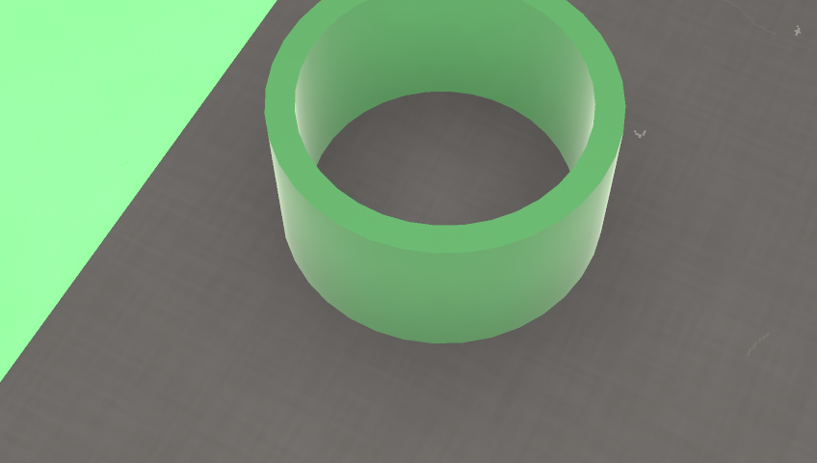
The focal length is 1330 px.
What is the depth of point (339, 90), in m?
0.376
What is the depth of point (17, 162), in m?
0.388
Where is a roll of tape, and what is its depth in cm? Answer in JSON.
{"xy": [456, 56], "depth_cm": 38.4}
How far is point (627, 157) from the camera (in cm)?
38.6
